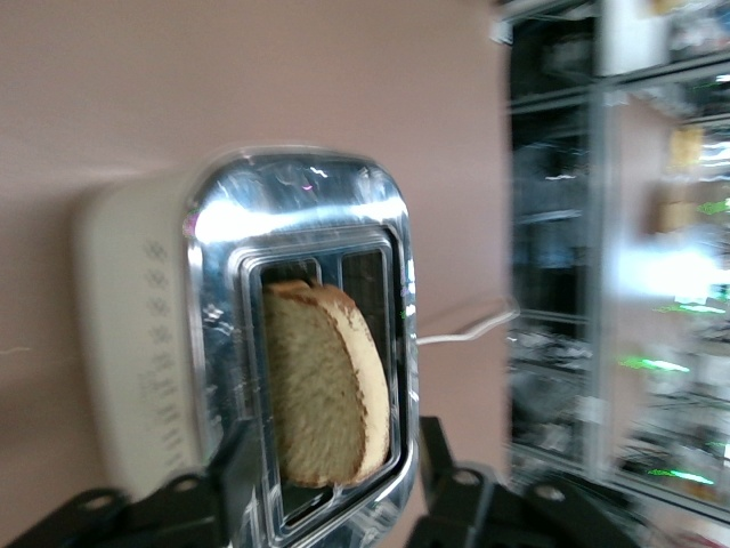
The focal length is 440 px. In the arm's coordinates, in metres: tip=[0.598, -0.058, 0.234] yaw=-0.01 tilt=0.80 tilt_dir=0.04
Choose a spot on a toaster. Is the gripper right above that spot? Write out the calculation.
Toaster: pixel (126, 343)
Spot straight below the gripper: (249, 397)
Error right in the image ≈ -0.023 m
Error up in the image ≈ 0.016 m
Image right, in the arm's axes = (cos(yaw), sin(yaw)) = (cos(-0.01), sin(-0.01)) = (1.000, -0.010)
Image up, in the arm's axes = (-sin(yaw), cos(yaw)) = (0.010, 1.000)
Move = error right × image right + error up × image up = -0.023 × (1.000, -0.010) + 0.016 × (0.010, 1.000) = (-0.023, 0.016) m
New position = tip + move = (0.598, -0.058) + (-0.023, 0.016) = (0.575, -0.042) m
Length of the move = √((-0.023)² + 0.016²) = 0.028 m
Lined up (within 0.02 m)? 0.028 ≥ 0.02, so no
